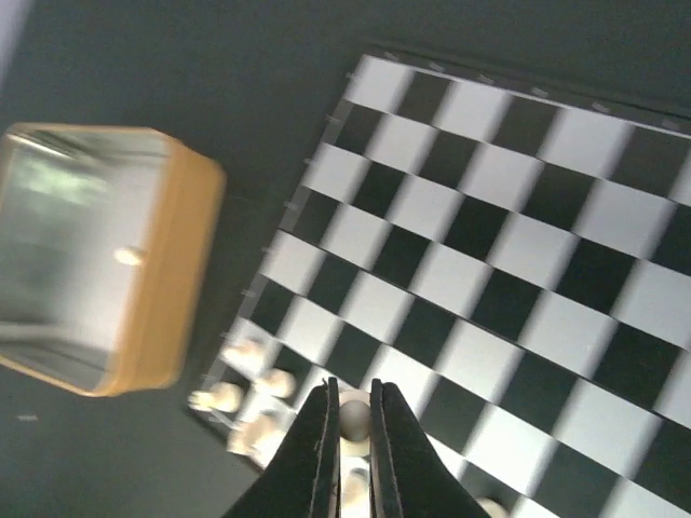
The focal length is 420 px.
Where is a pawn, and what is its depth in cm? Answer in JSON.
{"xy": [276, 383], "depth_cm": 25.1}
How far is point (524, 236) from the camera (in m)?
0.221
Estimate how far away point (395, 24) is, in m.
0.290
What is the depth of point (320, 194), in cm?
27.2
